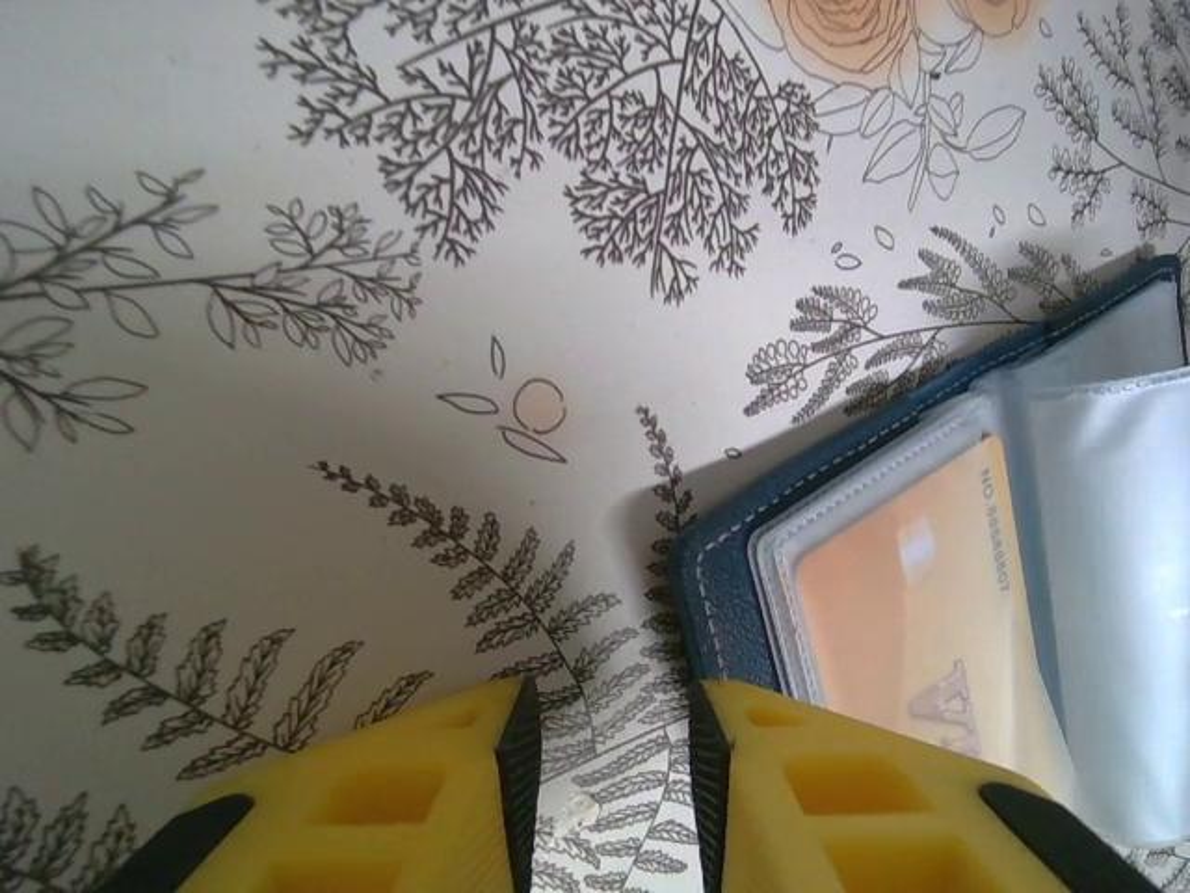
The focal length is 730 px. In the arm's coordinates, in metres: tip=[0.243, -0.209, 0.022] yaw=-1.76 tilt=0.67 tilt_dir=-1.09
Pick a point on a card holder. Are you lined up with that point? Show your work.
Card holder: at (1081, 399)
Going straight down, the gripper lands at: (581, 691)
Error right in the image ≈ 0.090 m
Error up in the image ≈ 0.040 m
Image right, in the arm's axes = (cos(yaw), sin(yaw)) = (cos(-1.76), sin(-1.76)) = (-0.188, -0.982)
Image up, in the arm's axes = (-sin(yaw), cos(yaw)) = (0.982, -0.188)
Move = error right × image right + error up × image up = 0.090 × (-0.188, -0.982) + 0.040 × (0.982, -0.188) = (0.022, -0.096) m
Target = tip + move = (0.243, -0.209) + (0.022, -0.096) = (0.265, -0.305) m
Distance to move = √(0.022² + (-0.096)²) = 0.098 m
Lined up (within 0.02 m)? 0.098 ≥ 0.02, so no
